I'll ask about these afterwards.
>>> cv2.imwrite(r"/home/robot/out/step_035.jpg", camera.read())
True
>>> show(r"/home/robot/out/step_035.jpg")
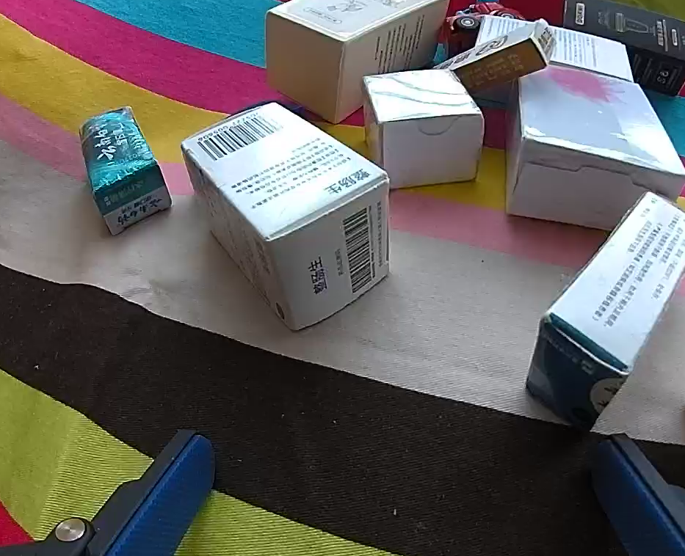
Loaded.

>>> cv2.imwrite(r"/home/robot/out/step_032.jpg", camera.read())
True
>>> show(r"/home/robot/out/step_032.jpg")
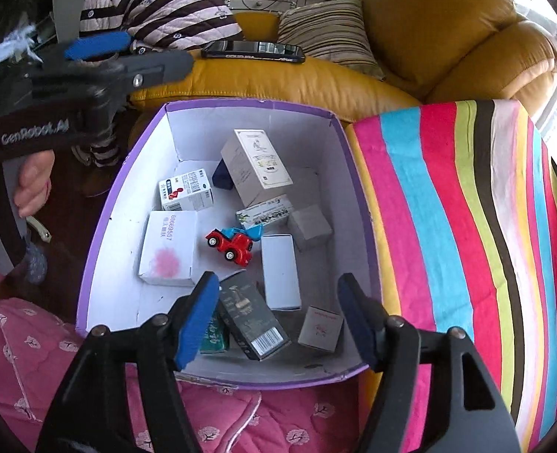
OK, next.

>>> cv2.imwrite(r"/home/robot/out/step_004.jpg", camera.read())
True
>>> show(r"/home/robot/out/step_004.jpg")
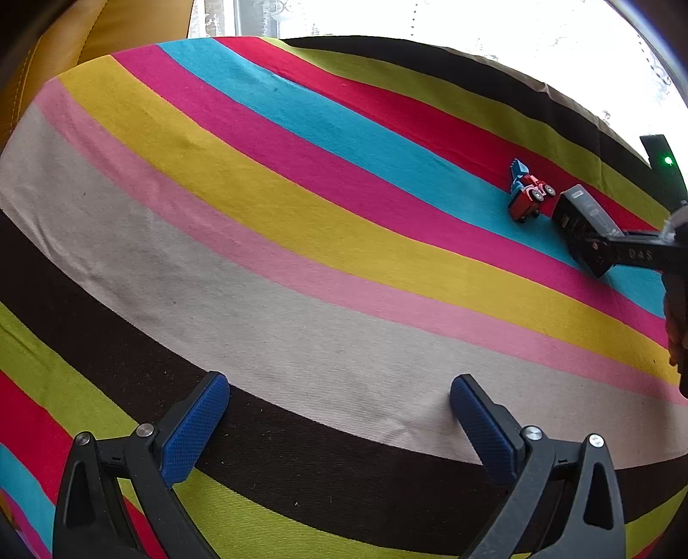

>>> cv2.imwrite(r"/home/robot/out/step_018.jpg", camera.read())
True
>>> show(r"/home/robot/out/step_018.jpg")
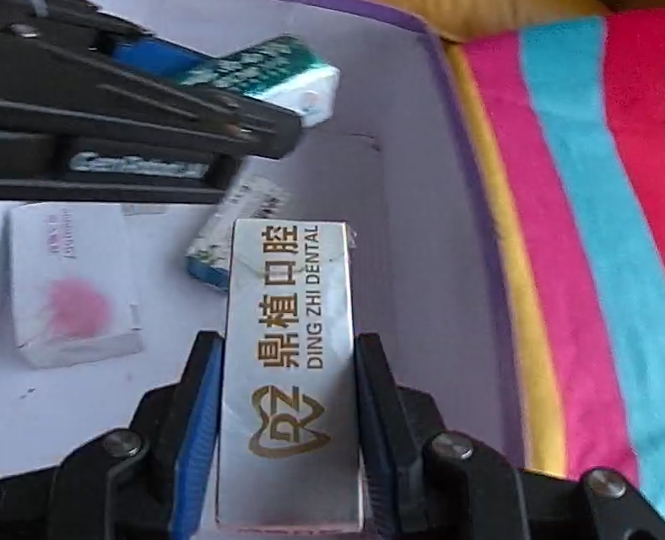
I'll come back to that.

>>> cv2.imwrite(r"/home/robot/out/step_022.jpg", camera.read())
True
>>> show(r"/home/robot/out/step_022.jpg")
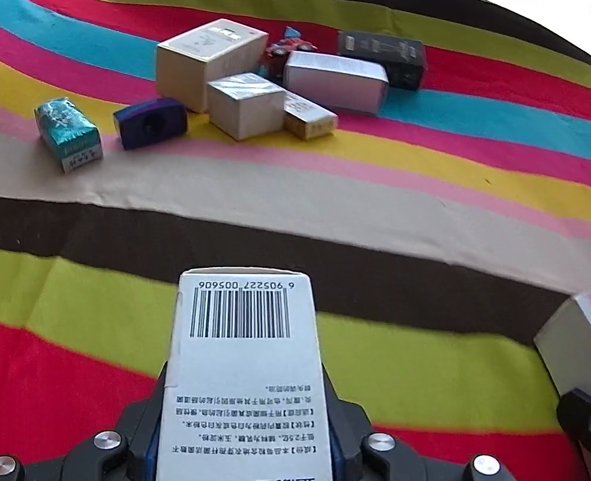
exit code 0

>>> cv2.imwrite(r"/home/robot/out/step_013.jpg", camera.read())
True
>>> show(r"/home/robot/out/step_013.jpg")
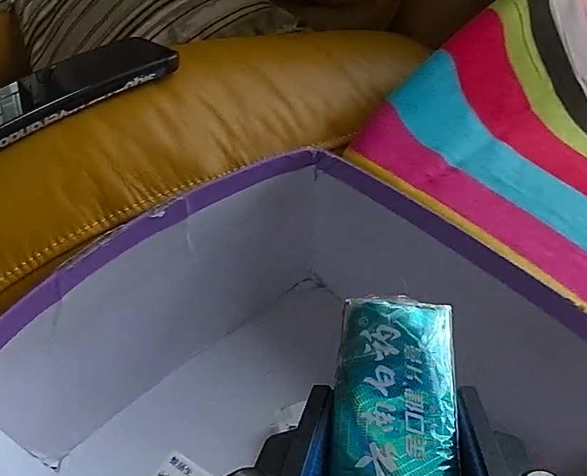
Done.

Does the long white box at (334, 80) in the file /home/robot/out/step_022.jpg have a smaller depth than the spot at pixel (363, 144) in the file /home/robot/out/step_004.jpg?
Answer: No
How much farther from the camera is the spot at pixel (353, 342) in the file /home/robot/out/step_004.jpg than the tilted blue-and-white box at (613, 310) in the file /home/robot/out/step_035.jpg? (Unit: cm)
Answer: 3.5
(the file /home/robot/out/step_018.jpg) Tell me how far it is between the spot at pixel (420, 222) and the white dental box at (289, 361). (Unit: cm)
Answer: 19.2
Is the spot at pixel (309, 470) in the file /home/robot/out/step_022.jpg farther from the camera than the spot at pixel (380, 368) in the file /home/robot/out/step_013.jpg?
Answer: No
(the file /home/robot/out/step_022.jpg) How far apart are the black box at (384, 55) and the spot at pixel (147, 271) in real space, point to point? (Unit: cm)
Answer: 28.7
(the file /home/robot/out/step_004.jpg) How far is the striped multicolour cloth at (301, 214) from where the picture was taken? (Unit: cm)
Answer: 16.9
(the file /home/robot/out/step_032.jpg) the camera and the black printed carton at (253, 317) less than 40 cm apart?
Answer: Yes
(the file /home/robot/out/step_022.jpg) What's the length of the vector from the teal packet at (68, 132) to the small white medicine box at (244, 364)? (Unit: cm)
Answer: 21.5
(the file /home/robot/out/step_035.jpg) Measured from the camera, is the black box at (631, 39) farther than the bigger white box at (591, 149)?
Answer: Yes
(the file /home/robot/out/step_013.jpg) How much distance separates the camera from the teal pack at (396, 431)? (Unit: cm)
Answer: 10.2
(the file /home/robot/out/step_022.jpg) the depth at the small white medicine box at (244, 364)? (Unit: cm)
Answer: 9.2
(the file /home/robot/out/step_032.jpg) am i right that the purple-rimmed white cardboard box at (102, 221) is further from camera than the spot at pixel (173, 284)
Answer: No
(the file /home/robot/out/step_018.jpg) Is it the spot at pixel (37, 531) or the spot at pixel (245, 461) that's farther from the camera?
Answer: spot at pixel (245, 461)
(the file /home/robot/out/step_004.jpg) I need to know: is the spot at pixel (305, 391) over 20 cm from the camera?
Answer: No
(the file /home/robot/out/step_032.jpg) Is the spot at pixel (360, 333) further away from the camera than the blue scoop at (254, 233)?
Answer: No
